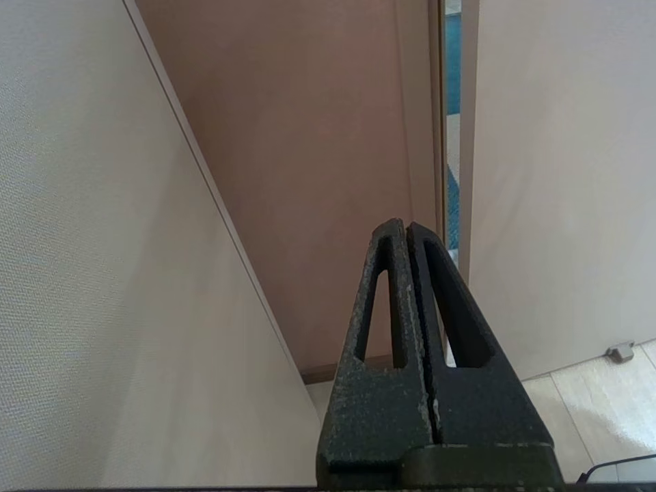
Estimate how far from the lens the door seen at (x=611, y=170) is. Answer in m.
0.533 metres.
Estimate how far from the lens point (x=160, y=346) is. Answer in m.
0.328 metres.
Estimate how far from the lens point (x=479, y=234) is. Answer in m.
0.576 metres.
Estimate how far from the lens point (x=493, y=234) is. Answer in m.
0.580 metres.
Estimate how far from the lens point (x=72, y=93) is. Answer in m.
0.284 metres.
